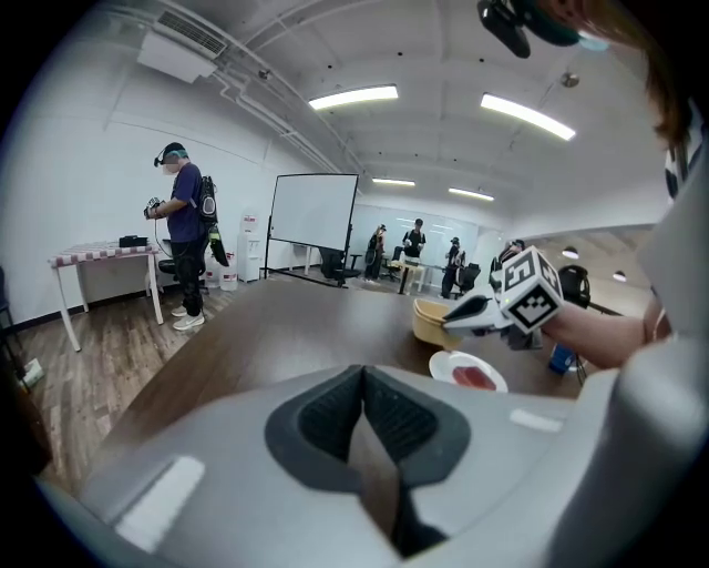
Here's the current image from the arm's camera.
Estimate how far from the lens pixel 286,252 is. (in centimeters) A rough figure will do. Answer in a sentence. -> Pixel 286,252 appears at a camera distance of 409 centimeters.
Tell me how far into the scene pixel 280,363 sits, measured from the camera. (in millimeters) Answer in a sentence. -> The camera sees pixel 280,363 at a depth of 235 millimeters.
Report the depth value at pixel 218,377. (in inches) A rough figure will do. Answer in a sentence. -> Looking through the camera, pixel 218,377 is about 7 inches away.
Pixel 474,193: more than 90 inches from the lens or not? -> yes
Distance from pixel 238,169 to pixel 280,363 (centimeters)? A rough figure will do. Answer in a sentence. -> From pixel 280,363 to pixel 238,169 it is 356 centimeters.
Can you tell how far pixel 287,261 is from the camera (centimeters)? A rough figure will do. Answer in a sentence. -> The camera sees pixel 287,261 at a depth of 423 centimeters.
